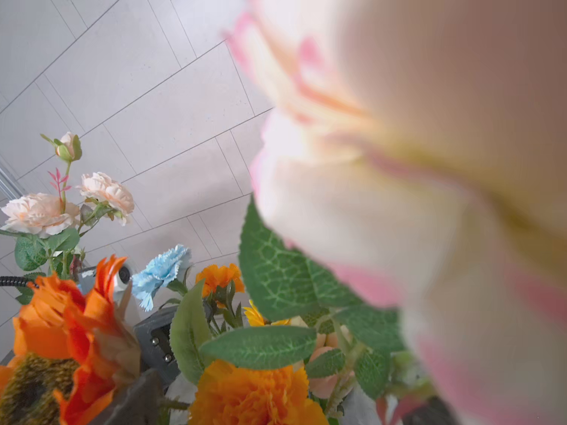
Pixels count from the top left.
Q: Before I do anything, I need to know how wide the bloom at pixel (35, 213) is. I need it in mm. Roughly is fine. Number only.
A: 49
Q: How far is the bloom at pixel (35, 213) from me, looking through this camera in mm? Roughly is fine. Number only.
A: 302
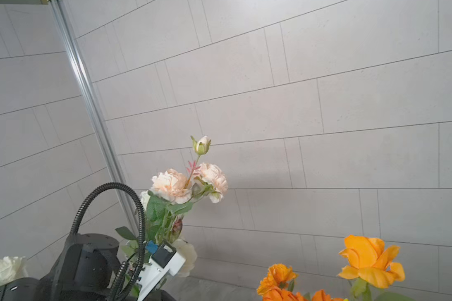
Q: How far is the bloom at pixel (171, 187) from me, looking through this camera in mm? Roughly is fine. Number only.
A: 482
